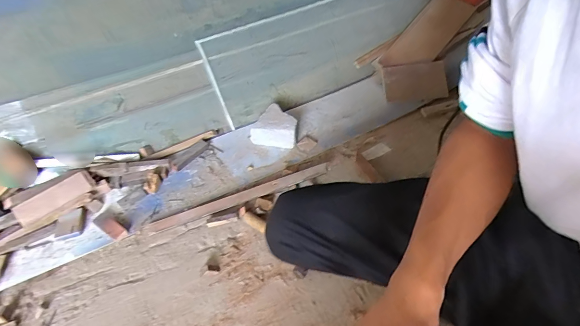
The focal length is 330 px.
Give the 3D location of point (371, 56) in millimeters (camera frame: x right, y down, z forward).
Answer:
(302, -394, 1212)

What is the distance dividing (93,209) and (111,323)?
327mm

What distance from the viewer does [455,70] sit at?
1.097 meters

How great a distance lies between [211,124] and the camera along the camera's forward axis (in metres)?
1.058

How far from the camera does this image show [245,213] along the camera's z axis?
0.833m

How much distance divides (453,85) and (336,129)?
413mm

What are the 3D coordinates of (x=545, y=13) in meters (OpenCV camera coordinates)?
(0.168, -0.098, 0.216)

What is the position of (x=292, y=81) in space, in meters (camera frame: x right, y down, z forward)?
(0.008, -0.283, 1.137)

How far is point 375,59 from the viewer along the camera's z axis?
3.939 ft

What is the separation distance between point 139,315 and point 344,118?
0.797 metres

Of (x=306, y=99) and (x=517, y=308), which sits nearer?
(x=517, y=308)

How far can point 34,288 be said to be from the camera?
75.0 cm

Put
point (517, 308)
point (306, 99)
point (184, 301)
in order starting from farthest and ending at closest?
point (306, 99) → point (184, 301) → point (517, 308)

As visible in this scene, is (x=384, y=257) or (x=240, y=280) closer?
(x=384, y=257)

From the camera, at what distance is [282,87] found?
1120 millimetres

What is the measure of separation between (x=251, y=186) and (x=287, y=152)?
0.542 feet

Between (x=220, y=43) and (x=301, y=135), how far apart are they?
389mm

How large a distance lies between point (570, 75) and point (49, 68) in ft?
3.628

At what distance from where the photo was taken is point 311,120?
1080 mm

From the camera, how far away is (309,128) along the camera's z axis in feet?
3.478

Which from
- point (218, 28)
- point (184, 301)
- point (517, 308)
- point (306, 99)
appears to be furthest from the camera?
point (306, 99)

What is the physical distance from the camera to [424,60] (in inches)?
45.92
